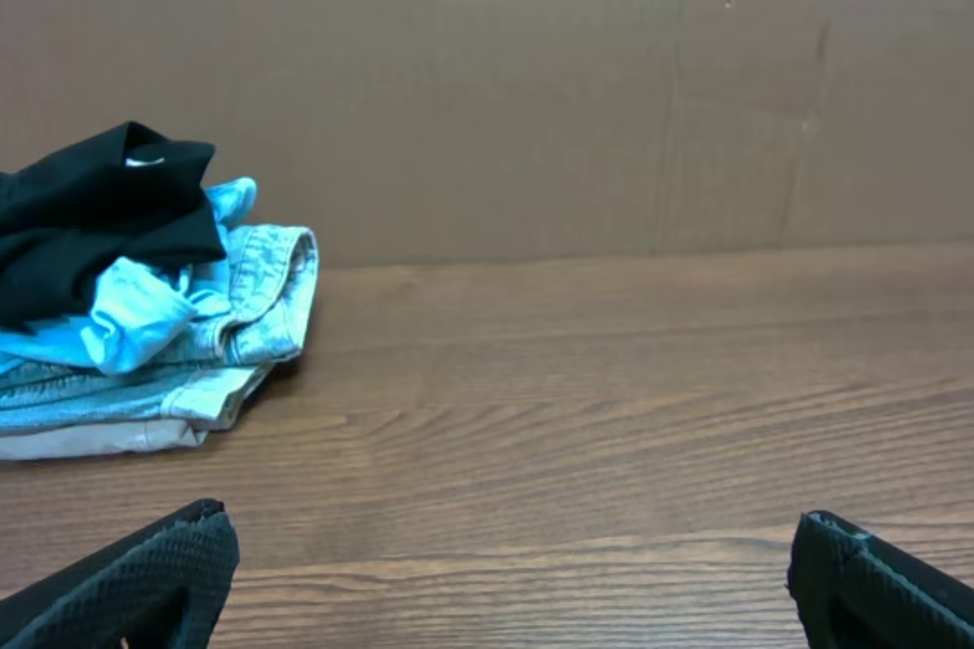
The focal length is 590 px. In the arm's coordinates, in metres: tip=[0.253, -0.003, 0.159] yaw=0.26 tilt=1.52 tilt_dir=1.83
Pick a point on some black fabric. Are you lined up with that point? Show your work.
Black fabric: pixel (38, 224)
Where the gripper would land if it went straight down: below the picture
Offset right in the picture ≈ -0.291 m
Offset up in the picture ≈ 0.273 m
Picture right, in the arm's axes = (cos(yaw), sin(yaw)) = (cos(0.26), sin(0.26)) = (0.966, 0.257)
Picture up, in the arm's axes = (-sin(yaw), cos(yaw)) = (-0.257, 0.966)
Move = offset right · picture right + offset up · picture up = -0.291 · (0.966, 0.257) + 0.273 · (-0.257, 0.966) = (-0.351, 0.189) m
New position = tip + move = (0.253, -0.003) + (-0.351, 0.189) = (-0.098, 0.186) m
Length of the move = √((-0.351)² + 0.189²) = 0.399 m
Lined up (within 0.02 m)? 0.399 ≥ 0.02, so no
